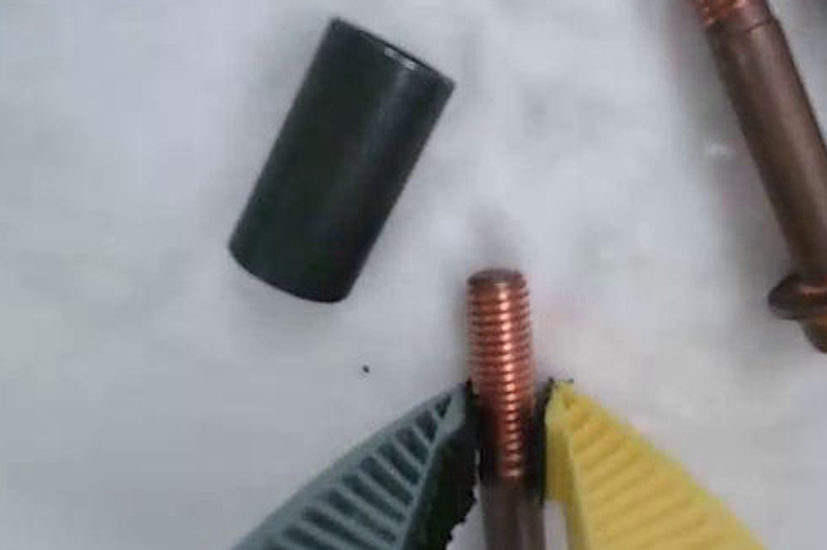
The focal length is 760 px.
Input: From where this photo was taken, how far away is the white table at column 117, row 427? No need to be exact.
Output: 12 cm.
Input: So how long's the loose black sleeve? No need to be exact.
Output: 4 cm.
Input: I want to know how far the copper bolt is from the camera. No need to be exact.
Output: 11 cm.
Input: How wide should I open the fingers to get around the loose black sleeve? No need to be exact.
Output: 2 cm.
Input: The white table from the copper bolt at column 500, row 333, distance? No need to be exact.
Output: 7 cm.
Input: Camera distance of the loose black sleeve? No need to be exact.
Output: 10 cm.
